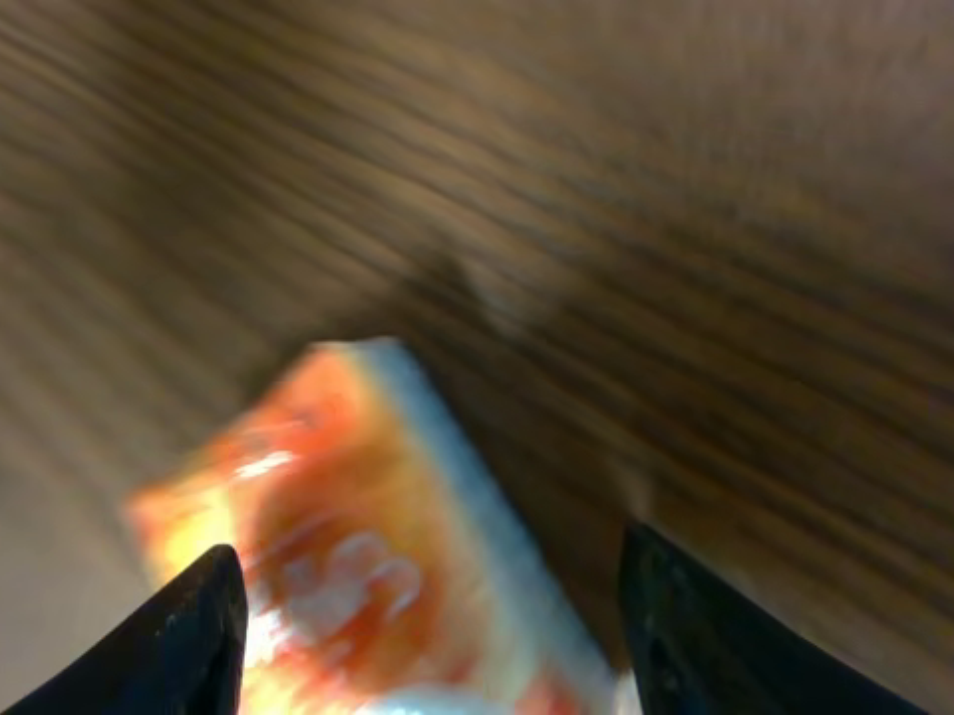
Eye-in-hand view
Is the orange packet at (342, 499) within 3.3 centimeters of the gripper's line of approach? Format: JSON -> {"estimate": true}
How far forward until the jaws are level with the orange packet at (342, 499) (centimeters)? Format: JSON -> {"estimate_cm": 0.6}
